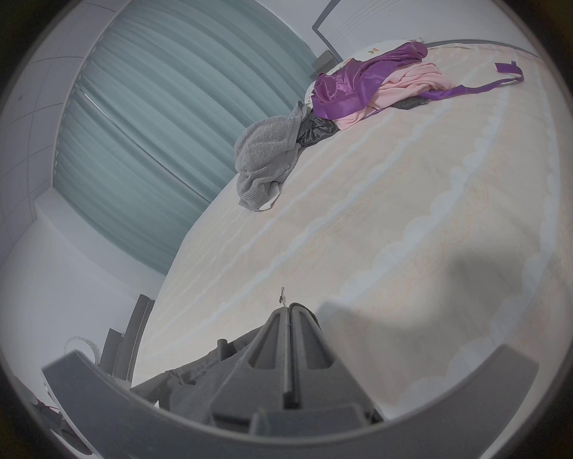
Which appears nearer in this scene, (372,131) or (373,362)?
(373,362)

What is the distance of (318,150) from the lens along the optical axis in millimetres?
275

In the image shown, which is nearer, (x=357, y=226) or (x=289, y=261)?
(x=357, y=226)

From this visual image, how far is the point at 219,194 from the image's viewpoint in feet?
3.57

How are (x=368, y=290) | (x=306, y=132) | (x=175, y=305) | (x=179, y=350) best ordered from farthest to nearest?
(x=175, y=305) > (x=306, y=132) > (x=179, y=350) > (x=368, y=290)

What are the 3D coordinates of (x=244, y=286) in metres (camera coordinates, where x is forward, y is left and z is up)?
(0.187, 0.053, -0.072)

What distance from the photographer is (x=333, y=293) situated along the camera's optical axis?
10.5 cm

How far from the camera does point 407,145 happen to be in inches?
4.96

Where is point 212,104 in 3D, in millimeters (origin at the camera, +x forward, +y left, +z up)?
(994, 616, 1045)

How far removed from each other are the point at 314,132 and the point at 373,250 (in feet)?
1.00

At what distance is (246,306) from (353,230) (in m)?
0.14

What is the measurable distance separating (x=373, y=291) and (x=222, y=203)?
0.72 metres

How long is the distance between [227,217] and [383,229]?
0.42 meters

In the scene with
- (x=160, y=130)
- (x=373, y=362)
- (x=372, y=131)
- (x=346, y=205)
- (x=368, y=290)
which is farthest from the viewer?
(x=160, y=130)

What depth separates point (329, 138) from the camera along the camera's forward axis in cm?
27.8

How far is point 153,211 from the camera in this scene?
55.77 inches

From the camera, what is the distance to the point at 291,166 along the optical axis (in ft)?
1.04

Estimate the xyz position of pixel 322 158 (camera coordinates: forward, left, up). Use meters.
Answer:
(0.245, -0.061, 0.120)

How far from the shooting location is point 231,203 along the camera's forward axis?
540 millimetres

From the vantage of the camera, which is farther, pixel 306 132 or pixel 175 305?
pixel 175 305

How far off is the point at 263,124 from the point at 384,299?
14.94 inches

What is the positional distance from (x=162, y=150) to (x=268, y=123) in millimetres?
1460

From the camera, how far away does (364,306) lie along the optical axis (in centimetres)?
8.5
